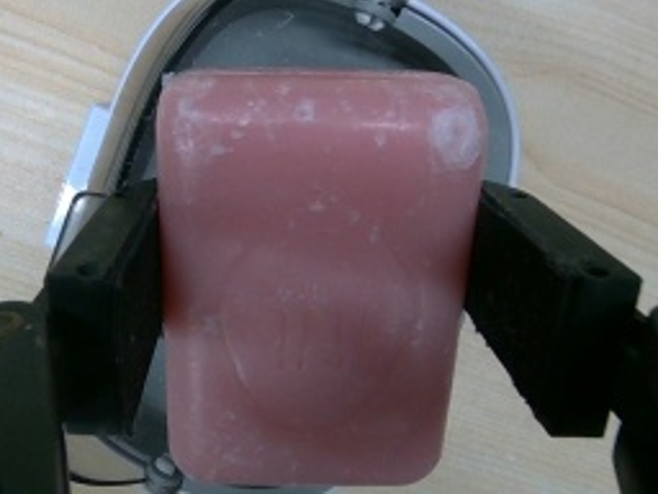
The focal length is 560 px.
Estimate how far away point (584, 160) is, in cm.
16.7
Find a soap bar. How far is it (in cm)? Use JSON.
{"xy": [312, 274], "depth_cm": 8.2}
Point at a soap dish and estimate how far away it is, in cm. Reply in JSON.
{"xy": [145, 93], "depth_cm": 15.0}
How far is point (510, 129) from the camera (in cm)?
15.5
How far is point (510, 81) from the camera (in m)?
0.162
